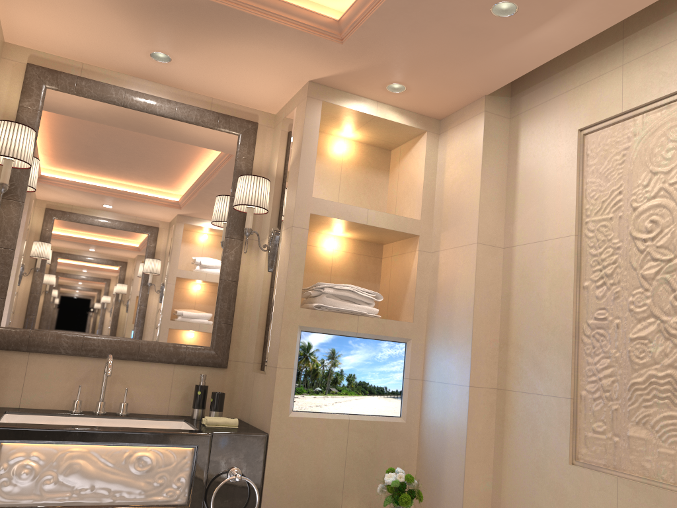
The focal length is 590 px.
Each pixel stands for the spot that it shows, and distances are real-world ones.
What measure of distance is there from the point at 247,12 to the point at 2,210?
1397 mm

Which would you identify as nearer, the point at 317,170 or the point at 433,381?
the point at 433,381

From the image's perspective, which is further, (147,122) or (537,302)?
(147,122)

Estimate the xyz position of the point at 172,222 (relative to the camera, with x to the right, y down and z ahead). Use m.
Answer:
(-0.83, -0.16, 2.94)

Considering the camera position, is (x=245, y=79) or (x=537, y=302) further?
(x=245, y=79)

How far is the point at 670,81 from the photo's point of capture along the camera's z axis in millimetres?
2061

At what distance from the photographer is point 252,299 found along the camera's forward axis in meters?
3.08

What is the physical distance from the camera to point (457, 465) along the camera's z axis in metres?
2.54

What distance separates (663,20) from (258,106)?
192 centimetres

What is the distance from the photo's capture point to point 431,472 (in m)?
2.70

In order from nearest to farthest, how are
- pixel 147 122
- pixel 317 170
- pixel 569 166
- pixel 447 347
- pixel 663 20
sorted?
pixel 663 20, pixel 569 166, pixel 447 347, pixel 147 122, pixel 317 170

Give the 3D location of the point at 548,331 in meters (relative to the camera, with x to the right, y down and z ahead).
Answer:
(0.86, 0.31, 2.39)

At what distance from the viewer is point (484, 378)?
259cm

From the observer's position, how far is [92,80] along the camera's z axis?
2843mm

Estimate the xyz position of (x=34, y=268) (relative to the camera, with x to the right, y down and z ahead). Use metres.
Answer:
(-1.37, 0.07, 2.65)

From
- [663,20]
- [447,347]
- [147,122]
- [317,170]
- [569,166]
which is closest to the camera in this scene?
[663,20]

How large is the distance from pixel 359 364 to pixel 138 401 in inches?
41.9

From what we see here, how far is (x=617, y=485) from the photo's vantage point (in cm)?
200

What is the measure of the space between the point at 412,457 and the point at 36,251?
2.00 m

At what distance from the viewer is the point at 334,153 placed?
3.26m

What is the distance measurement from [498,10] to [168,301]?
1953 mm

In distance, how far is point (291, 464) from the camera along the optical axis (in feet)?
8.41

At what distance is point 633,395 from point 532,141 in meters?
1.20
